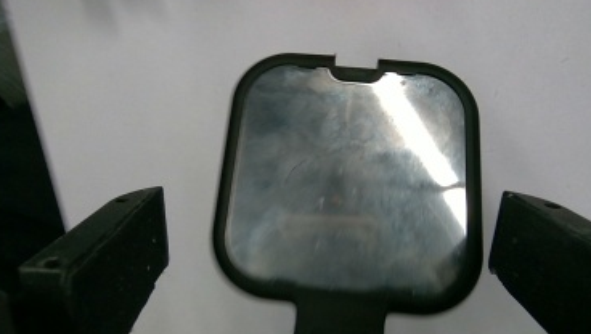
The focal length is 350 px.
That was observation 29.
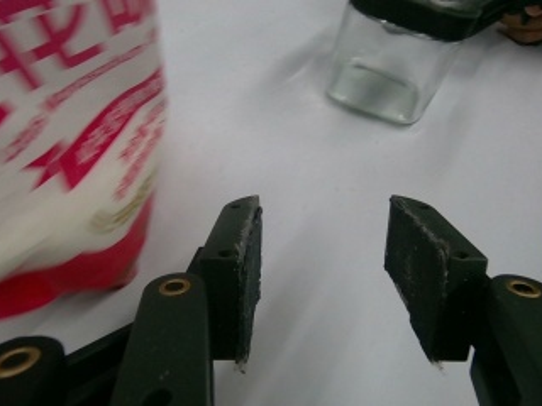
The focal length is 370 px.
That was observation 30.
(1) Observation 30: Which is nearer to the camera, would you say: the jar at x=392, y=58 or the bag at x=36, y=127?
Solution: The bag.
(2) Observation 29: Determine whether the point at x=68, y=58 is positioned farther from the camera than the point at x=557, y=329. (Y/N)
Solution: Y.
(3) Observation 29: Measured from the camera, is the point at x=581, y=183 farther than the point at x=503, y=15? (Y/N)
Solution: N.
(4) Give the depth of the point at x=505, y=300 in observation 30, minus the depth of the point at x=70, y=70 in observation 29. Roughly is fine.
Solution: -0.15 metres.
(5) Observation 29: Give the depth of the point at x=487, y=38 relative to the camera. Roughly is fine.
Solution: 0.21 metres.
